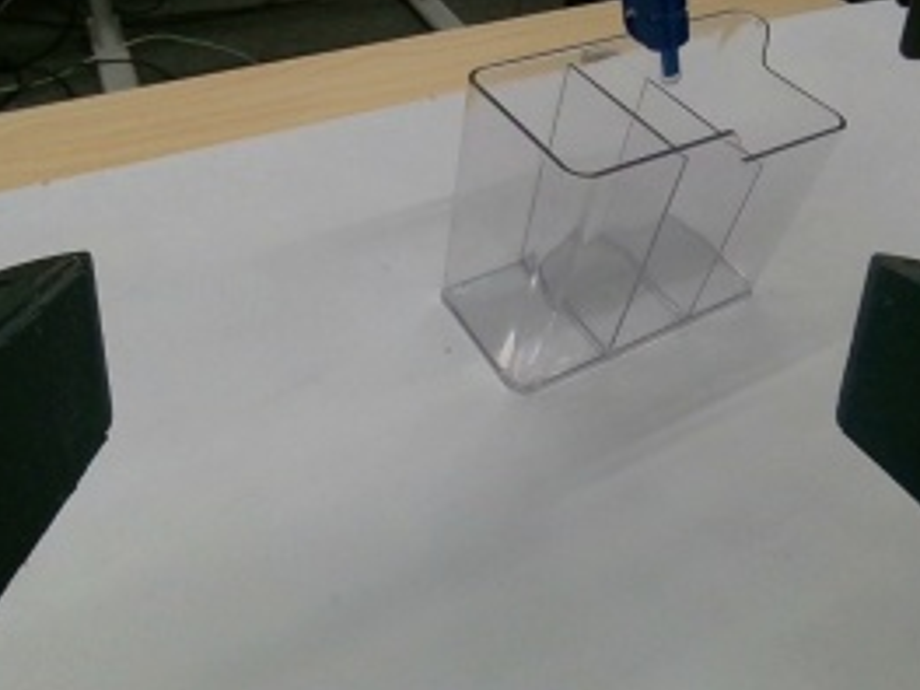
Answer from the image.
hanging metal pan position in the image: hanging metal pan not found
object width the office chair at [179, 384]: no office chair visible
